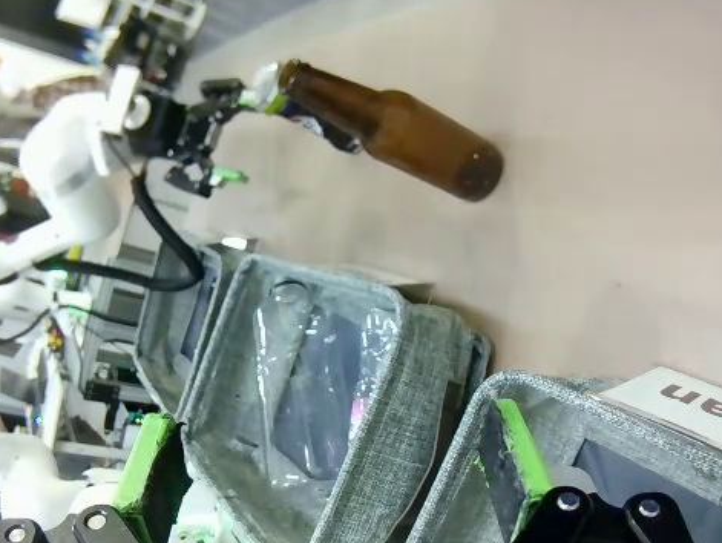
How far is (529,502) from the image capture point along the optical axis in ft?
0.338

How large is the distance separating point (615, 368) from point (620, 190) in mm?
120

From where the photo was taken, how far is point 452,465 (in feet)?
1.024

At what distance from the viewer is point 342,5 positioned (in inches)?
101.33

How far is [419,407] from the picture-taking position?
366 millimetres

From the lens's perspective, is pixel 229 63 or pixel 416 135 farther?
pixel 229 63

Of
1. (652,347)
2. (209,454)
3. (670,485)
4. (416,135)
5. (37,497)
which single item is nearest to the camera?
(670,485)

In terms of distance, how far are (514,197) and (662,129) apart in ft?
0.436

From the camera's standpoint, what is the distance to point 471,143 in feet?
1.407

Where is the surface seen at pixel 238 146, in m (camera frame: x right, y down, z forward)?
(-0.200, -0.208, 0.892)

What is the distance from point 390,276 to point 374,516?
0.226 m

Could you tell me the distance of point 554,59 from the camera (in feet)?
1.388

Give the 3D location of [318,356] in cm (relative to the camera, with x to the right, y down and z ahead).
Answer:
(-4.4, 8.8, 57.4)

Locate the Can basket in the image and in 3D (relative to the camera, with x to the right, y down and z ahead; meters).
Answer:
(590,405), at (0.116, 0.066, 0.258)

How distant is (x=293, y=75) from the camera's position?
1.162 ft

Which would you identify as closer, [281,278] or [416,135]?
[416,135]

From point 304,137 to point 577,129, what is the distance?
1.343 feet

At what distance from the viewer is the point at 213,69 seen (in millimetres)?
3938
